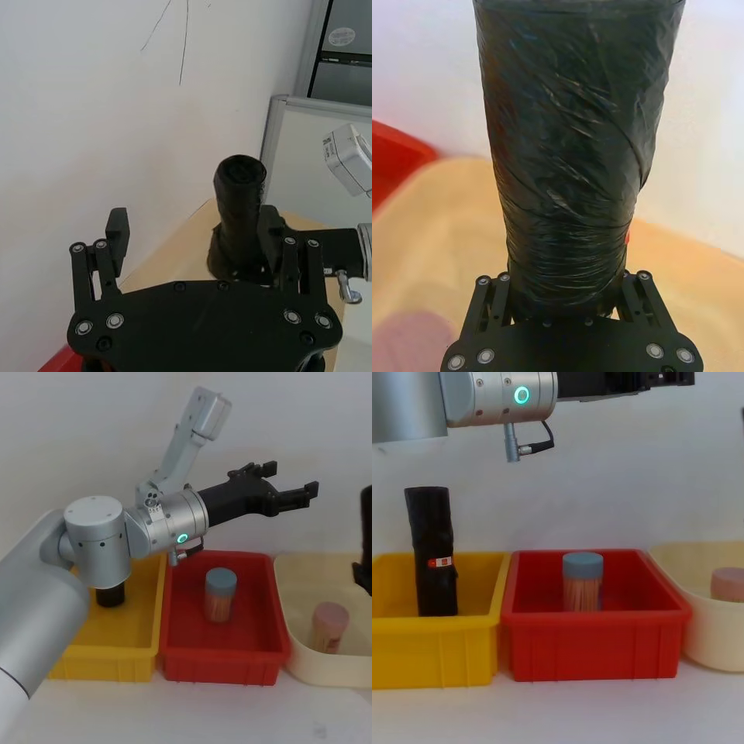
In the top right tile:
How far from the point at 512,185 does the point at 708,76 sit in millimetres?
148

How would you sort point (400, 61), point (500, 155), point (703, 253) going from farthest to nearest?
1. point (703, 253)
2. point (400, 61)
3. point (500, 155)

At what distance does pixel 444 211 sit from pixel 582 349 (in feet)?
0.74

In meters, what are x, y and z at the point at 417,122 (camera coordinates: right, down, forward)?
(-0.127, -0.058, 0.269)

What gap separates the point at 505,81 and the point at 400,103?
226mm

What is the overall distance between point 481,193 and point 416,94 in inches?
4.05

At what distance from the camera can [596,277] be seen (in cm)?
11.2

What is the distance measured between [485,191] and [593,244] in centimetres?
20.1

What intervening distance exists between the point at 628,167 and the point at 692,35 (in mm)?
121

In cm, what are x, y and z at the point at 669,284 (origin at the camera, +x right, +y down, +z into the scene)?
(11.1, 9.8, 30.5)

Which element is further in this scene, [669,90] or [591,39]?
[669,90]

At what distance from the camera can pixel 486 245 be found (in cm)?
29.5

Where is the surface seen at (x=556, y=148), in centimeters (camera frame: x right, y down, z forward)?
(0.0, -1.0, 8.3)

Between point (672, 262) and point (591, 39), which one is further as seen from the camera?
point (672, 262)

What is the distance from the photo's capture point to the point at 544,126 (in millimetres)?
80

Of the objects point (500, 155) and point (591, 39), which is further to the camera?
point (500, 155)

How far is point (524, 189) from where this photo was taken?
0.09 metres

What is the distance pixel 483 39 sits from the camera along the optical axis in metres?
0.08

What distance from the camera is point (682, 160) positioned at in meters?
0.22

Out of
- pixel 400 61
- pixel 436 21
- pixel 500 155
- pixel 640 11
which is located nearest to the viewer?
pixel 640 11

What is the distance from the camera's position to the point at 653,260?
0.973 ft

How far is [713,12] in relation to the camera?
15.8 cm

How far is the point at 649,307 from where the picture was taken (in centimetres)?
13.1
